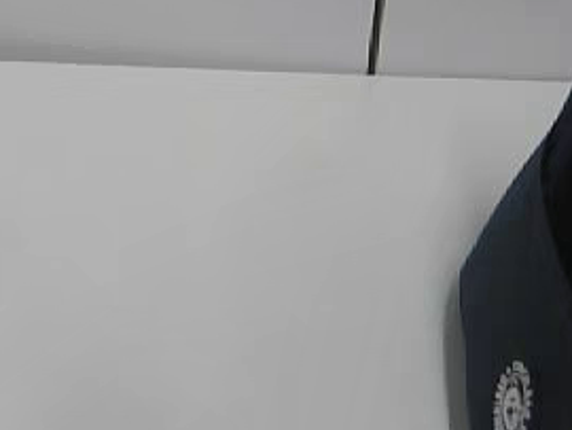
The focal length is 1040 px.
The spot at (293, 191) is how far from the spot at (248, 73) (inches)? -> Close to 4.5 inches.
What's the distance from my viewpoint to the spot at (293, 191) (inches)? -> Maybe 22.1 inches.
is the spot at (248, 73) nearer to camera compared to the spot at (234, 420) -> no
